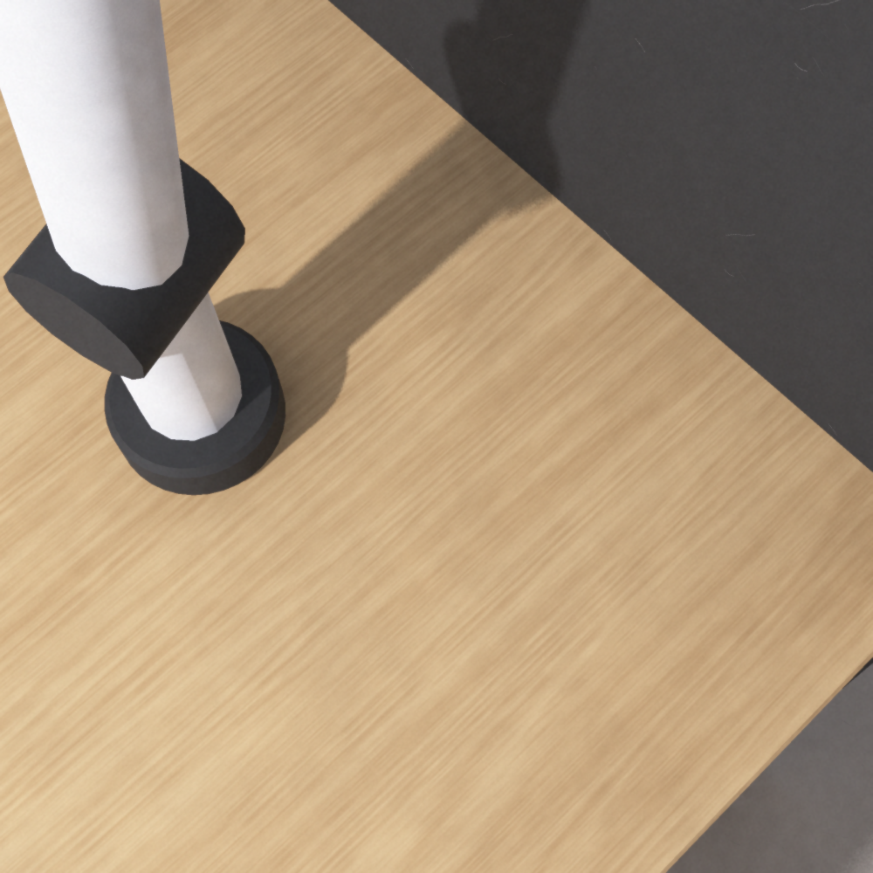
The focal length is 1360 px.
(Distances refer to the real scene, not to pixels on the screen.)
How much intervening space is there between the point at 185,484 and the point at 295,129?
0.251m

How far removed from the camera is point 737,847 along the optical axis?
134.9cm

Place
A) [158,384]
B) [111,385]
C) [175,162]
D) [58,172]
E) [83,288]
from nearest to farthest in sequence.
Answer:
[58,172]
[175,162]
[83,288]
[158,384]
[111,385]

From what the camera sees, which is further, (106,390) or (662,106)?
(106,390)

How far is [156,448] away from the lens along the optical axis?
2.416 ft

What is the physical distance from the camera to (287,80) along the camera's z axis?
0.870m

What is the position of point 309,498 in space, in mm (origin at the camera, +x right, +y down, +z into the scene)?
(-71, 34, 760)

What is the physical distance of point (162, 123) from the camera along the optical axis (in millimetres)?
480

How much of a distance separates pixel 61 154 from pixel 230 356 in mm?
261

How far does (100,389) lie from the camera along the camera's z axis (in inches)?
31.08

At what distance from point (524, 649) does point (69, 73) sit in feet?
1.351

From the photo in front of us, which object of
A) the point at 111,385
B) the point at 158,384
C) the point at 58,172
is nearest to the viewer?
the point at 58,172

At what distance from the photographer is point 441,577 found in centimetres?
74.1

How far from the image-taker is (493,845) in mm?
686

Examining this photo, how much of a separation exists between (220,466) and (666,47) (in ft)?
1.034

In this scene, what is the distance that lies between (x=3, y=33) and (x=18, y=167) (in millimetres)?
466

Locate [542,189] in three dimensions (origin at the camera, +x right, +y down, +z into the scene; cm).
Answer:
(6.5, -15.2, 83.4)

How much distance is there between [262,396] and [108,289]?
0.184 m

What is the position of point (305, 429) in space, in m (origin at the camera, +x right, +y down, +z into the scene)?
(-0.075, -0.004, 0.777)

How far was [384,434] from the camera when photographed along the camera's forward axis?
30.47 inches

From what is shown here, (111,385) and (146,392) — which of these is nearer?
(146,392)

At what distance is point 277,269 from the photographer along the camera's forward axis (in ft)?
2.681

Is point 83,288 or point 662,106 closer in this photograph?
point 83,288
